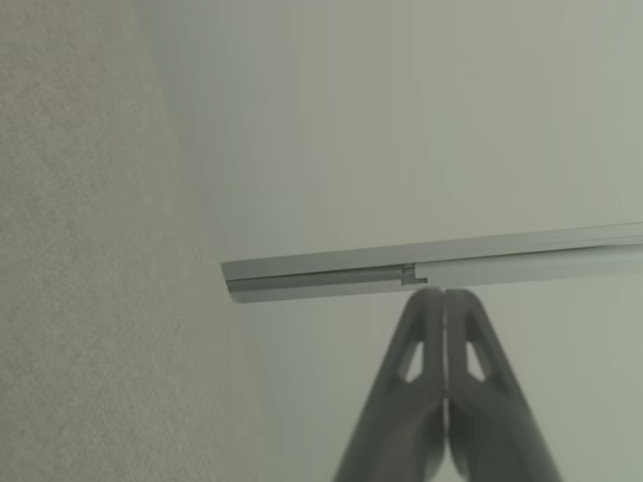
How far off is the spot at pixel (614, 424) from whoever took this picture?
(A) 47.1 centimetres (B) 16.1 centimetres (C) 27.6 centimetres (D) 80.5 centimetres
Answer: (D) 80.5 centimetres
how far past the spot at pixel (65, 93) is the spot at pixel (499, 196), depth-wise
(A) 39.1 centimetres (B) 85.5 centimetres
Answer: (A) 39.1 centimetres
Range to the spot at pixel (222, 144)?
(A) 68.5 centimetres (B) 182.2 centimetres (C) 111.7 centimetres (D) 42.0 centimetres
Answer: (A) 68.5 centimetres
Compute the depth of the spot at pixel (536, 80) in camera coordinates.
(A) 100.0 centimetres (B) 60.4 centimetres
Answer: (B) 60.4 centimetres
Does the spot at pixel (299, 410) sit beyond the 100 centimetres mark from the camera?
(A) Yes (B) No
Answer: (B) No
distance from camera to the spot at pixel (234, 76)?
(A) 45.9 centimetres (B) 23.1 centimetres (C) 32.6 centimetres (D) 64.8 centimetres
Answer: (D) 64.8 centimetres
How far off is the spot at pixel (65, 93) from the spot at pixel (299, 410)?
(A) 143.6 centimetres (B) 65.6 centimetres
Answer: (B) 65.6 centimetres
